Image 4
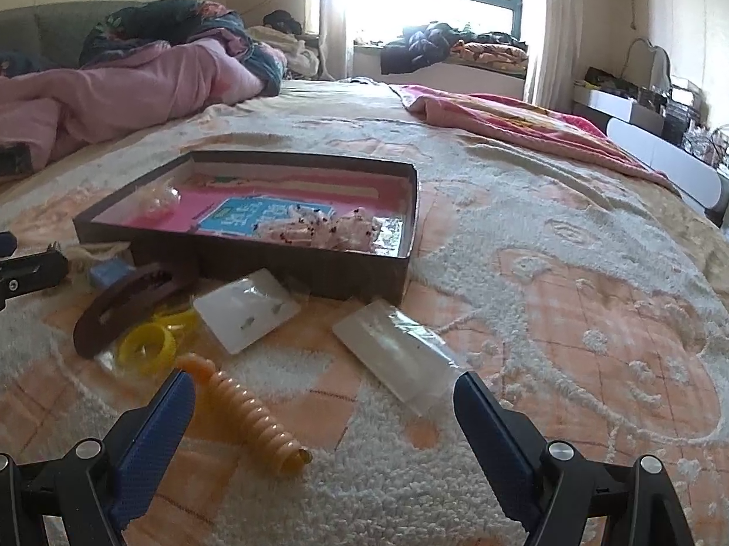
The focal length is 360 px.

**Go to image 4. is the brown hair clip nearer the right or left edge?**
Left.

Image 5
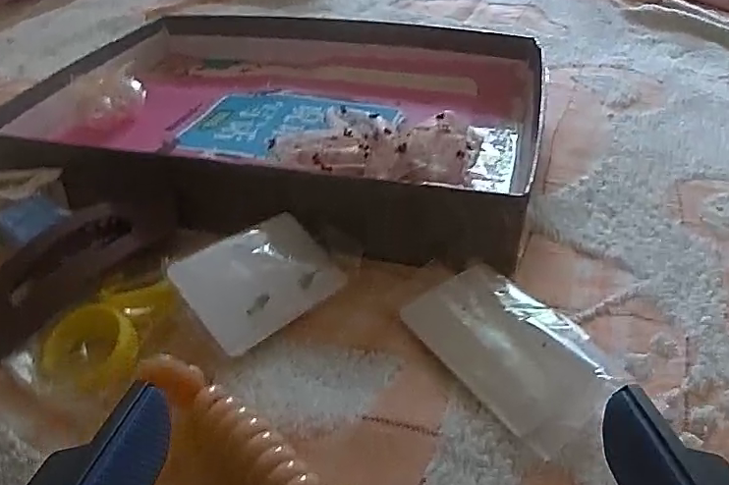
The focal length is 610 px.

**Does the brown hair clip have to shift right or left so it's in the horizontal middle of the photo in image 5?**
Right.

